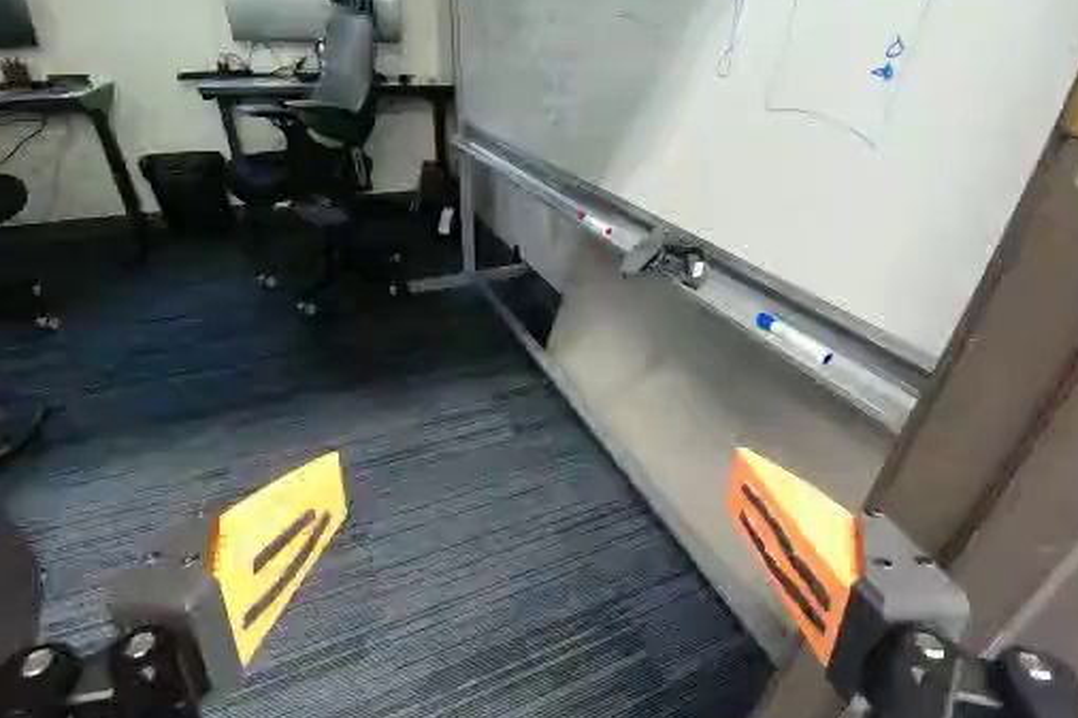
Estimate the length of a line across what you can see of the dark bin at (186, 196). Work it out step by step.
Physical size ~ 40.9 cm
Edges: (183, 152), (189, 232)
Apparent size = sqrt((189 - 183)**2 + (232 - 152)**2) = 80 px
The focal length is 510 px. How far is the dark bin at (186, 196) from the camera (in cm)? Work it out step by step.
Depth = focal length * physical size / apparent size = 510 * 40.9 / 80 = 260.7 cm
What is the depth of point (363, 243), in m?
2.52
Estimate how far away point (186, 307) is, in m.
2.05
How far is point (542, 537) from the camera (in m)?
1.18
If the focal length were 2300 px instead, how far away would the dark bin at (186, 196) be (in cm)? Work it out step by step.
Depth = focal length * physical size / apparent size = 2300 * 40.9 / 80 = 1175.9 cm
